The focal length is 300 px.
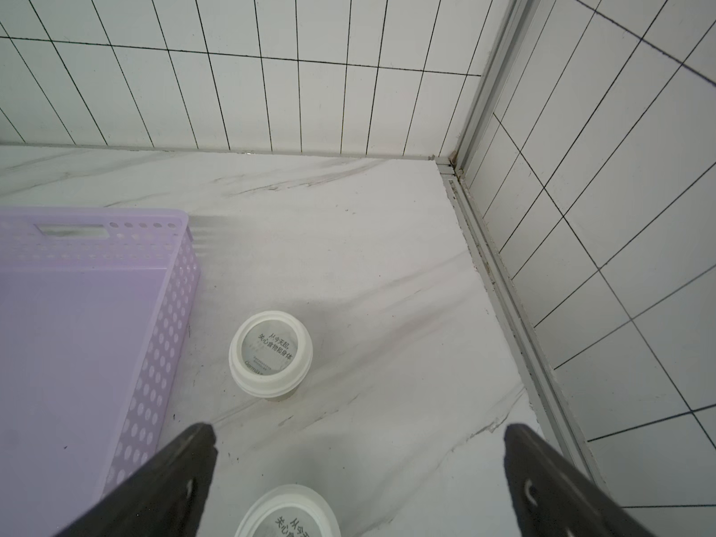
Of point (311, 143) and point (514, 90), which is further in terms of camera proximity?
point (311, 143)

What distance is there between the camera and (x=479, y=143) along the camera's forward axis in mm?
578

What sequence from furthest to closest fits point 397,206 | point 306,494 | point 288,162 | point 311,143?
point 311,143
point 288,162
point 397,206
point 306,494

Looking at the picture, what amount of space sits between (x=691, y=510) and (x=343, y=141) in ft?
2.039

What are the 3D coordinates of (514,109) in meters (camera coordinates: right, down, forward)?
(0.252, -0.238, 0.480)

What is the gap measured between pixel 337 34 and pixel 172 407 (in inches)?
20.20

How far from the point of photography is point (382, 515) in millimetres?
263

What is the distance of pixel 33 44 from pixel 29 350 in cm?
42.5

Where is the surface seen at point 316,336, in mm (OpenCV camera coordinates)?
(-49, 74, 352)

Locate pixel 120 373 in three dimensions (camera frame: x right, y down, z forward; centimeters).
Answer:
(-24.1, 9.9, 30.5)

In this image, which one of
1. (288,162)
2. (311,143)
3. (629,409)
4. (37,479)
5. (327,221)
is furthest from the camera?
(311,143)

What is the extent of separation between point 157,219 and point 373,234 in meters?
0.272

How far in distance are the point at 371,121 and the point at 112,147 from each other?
46.7 cm

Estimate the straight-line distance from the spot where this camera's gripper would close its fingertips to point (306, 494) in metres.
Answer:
0.152

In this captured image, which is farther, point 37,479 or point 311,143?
point 311,143

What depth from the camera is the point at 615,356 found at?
1.065 feet

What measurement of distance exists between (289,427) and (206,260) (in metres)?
0.227

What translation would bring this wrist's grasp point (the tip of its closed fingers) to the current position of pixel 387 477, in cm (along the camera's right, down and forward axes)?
(2.7, 13.1, 18.4)

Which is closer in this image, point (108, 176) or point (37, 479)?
point (37, 479)

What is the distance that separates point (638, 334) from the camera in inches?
11.84

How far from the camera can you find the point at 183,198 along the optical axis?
0.456 m

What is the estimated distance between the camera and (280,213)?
0.457 m

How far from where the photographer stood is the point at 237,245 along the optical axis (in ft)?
1.360

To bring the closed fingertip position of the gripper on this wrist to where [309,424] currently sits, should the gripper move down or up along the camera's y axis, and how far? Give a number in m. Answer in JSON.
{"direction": "down", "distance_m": 0.093}

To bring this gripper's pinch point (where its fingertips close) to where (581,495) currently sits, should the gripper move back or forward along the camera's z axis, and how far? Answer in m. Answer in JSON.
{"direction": "back", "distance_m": 0.029}

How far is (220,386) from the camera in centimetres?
31.0

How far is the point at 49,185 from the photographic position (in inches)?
17.46
